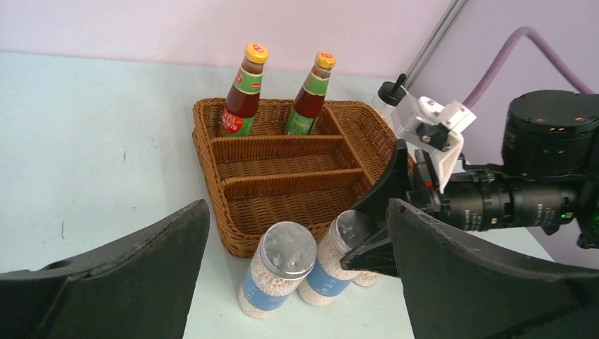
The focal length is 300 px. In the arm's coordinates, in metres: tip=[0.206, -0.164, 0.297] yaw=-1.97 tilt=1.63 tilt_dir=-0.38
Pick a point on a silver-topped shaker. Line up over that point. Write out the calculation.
Silver-topped shaker: pixel (326, 277)
Going straight down, the gripper lands: below the picture
Error right in the picture ≈ 0.100 m
Error up in the picture ≈ 0.064 m
Picture right, in the arm's axes = (cos(yaw), sin(yaw)) = (cos(-1.97), sin(-1.97)) = (-0.389, -0.921)
Picture up, in the arm's axes = (-sin(yaw), cos(yaw)) = (0.921, -0.389)
Move = error right × picture right + error up × picture up = 0.100 × (-0.389, -0.921) + 0.064 × (0.921, -0.389) = (0.020, -0.117) m
Target = tip + move = (0.206, -0.164) + (0.020, -0.117) = (0.226, -0.281) m
Distance to move = √(0.020² + (-0.117)²) = 0.119 m
Lined up before the move (within 0.02 m)? 0.119 ≥ 0.02, so no
